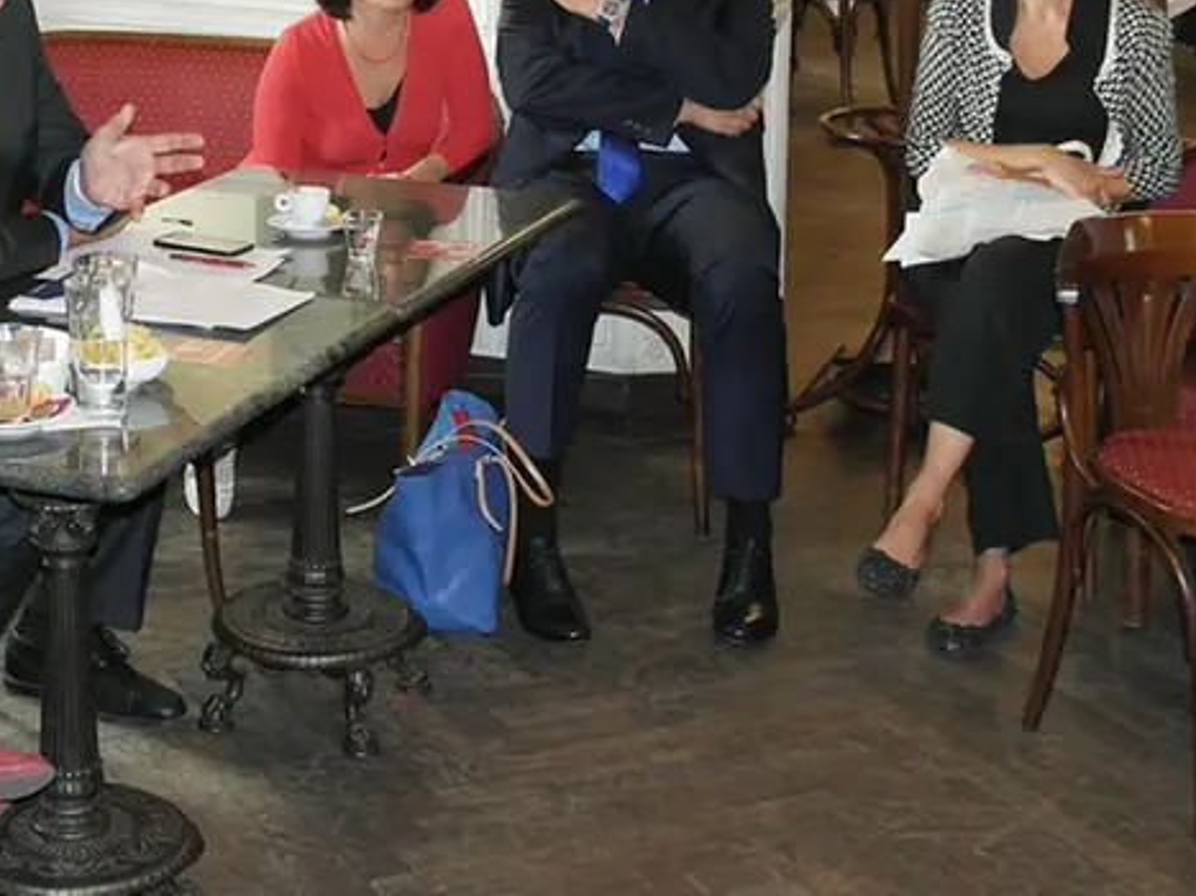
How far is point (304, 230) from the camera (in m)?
4.457
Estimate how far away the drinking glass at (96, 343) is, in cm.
351.2
